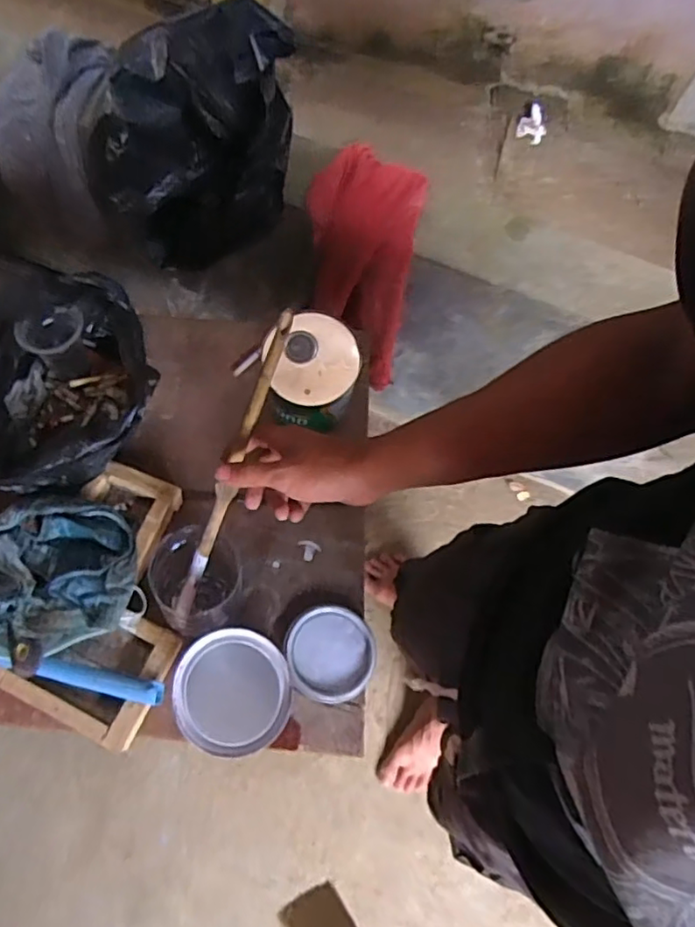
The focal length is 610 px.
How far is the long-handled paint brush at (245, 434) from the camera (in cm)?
55.0
